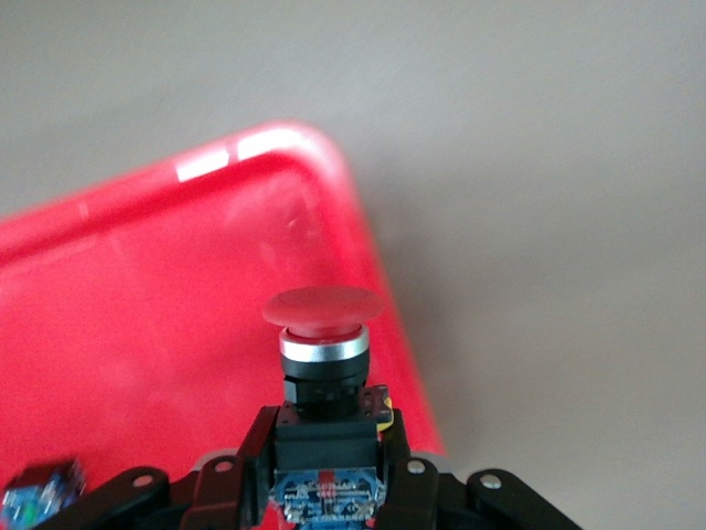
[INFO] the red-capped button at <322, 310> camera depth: 14.3 centimetres
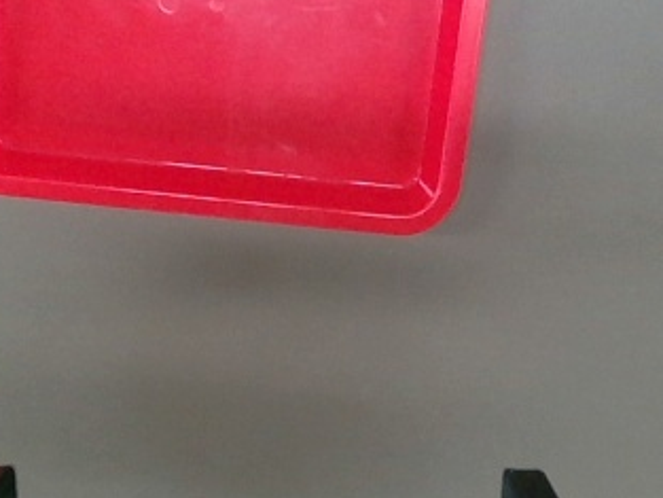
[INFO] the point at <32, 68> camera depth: 52.5 centimetres
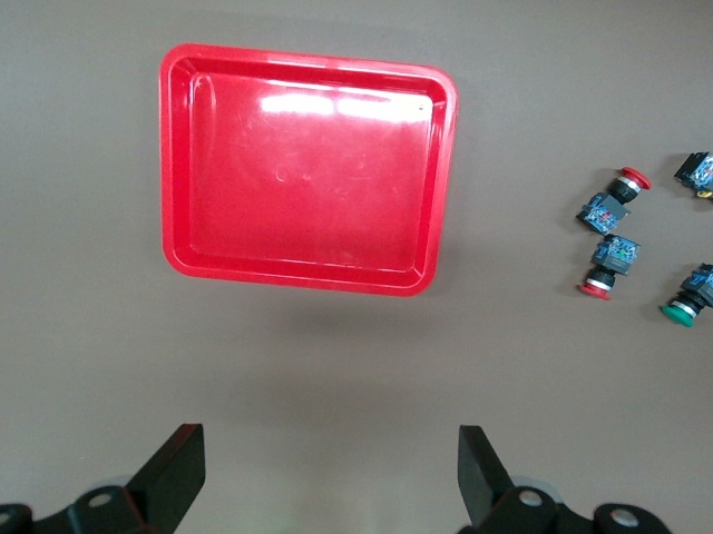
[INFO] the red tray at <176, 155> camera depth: 50.2 centimetres
